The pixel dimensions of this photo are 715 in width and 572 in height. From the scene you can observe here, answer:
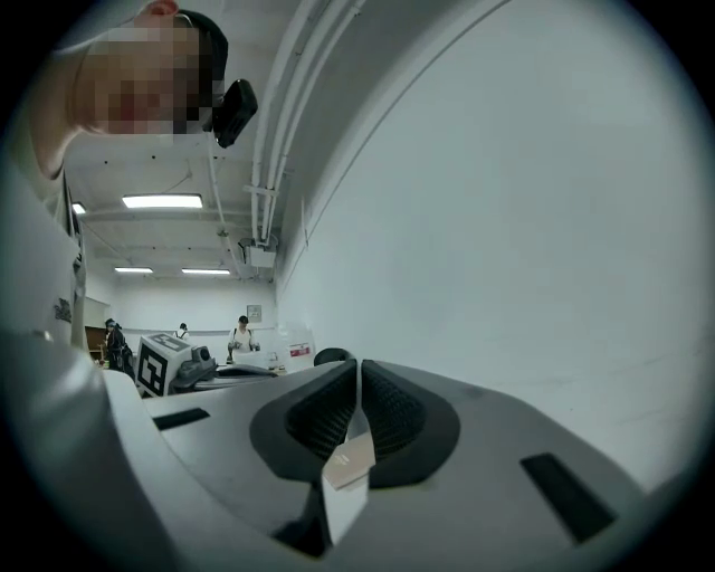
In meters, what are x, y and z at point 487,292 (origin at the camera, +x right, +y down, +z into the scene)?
(0.290, 0.023, 0.326)

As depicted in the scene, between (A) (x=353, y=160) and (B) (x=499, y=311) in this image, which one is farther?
(A) (x=353, y=160)

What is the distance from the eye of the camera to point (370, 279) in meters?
0.727

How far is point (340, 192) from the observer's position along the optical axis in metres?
1.000

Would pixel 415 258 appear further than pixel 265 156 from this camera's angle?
No

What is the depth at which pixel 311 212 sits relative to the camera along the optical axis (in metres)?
1.540

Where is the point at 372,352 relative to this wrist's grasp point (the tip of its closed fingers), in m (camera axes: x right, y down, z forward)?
(0.067, 0.255, 0.597)

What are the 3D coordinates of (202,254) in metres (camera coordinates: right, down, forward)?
(-4.188, -0.753, 3.539)

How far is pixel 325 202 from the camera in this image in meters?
1.202

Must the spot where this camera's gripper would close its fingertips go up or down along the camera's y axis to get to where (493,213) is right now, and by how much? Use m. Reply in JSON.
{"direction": "up", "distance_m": 0.207}

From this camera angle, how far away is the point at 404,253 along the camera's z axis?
21.77 inches

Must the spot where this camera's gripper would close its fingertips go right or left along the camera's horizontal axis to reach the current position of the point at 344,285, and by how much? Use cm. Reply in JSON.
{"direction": "left", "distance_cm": 7.2}

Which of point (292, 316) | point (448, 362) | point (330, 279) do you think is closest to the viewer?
point (448, 362)

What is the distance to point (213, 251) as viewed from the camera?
3.657 m

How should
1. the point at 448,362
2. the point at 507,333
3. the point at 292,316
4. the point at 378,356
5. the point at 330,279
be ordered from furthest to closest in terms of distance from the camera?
the point at 292,316, the point at 330,279, the point at 378,356, the point at 448,362, the point at 507,333

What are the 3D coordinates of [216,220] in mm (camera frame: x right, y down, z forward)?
(-2820, -1219, 2638)

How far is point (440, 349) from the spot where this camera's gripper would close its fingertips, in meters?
0.418

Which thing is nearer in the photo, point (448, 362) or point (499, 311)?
point (499, 311)

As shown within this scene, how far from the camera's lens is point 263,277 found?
525.3 cm

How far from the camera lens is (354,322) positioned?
841 mm

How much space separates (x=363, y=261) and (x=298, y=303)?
1.504 meters

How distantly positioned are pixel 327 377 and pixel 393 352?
1.845 ft

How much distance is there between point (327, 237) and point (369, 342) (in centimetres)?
78.3

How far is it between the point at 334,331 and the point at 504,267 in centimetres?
96.8

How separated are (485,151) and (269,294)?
20.131 ft

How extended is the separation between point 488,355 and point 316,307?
127.0 cm

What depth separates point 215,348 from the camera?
13.328 ft
